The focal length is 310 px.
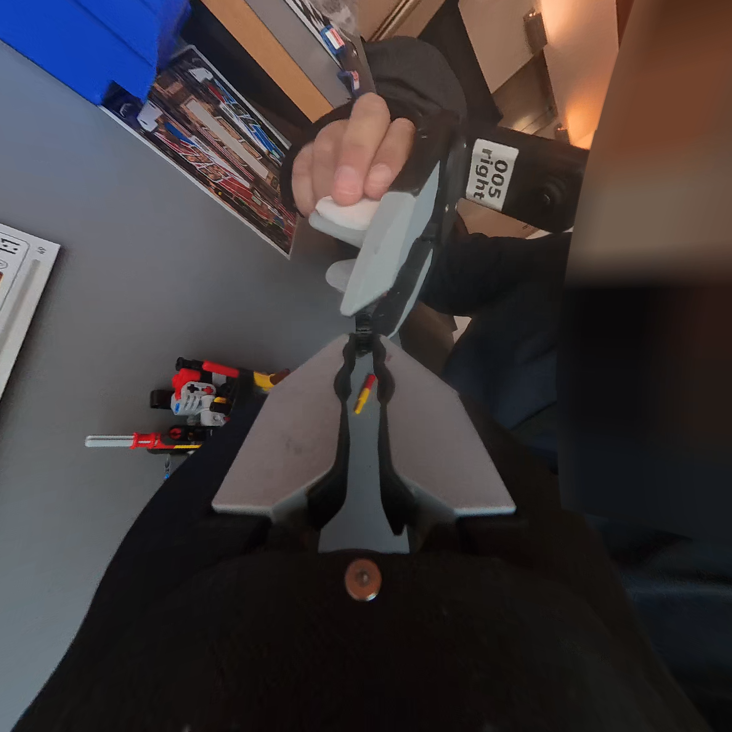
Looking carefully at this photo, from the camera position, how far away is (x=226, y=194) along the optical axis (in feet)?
0.882

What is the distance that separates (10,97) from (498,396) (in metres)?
0.397

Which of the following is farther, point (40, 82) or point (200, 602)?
point (40, 82)

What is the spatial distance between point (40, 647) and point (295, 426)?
0.121m

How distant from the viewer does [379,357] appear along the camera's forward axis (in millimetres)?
118

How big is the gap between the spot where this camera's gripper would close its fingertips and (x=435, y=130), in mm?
110

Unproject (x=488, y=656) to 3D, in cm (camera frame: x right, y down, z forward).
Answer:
(1.7, 4.0, 4.2)

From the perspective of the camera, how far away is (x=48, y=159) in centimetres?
16.7

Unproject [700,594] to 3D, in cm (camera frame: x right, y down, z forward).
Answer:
(21.4, 14.6, 19.7)

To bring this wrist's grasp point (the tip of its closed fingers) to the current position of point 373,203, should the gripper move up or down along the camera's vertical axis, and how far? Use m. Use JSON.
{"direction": "up", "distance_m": 0.071}

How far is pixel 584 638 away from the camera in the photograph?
0.044 metres

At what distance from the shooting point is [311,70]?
14.68 inches

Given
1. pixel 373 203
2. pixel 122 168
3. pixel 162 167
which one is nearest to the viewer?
pixel 373 203

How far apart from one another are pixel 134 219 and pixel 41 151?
4.7cm

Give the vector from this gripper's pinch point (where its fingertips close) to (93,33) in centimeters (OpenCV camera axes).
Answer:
(-15.2, -17.1, 2.0)

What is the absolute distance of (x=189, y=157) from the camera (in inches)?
9.89

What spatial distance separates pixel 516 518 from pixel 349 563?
0.035 meters

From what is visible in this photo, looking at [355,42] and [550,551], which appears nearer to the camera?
[550,551]

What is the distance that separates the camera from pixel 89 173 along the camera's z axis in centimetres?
18.2

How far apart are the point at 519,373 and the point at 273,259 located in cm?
25.8

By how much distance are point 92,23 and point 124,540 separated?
268mm

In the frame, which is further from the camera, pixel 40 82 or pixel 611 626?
pixel 40 82

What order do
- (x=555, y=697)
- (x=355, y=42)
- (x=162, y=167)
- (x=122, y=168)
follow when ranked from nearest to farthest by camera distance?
(x=555, y=697) < (x=122, y=168) < (x=162, y=167) < (x=355, y=42)

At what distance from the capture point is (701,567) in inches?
7.91

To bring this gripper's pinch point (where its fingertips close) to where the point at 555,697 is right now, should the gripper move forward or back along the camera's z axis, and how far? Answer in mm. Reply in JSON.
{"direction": "back", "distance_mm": 113}

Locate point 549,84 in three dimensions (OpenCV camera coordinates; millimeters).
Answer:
(2650, -4059, 4433)

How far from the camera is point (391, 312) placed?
0.170 metres
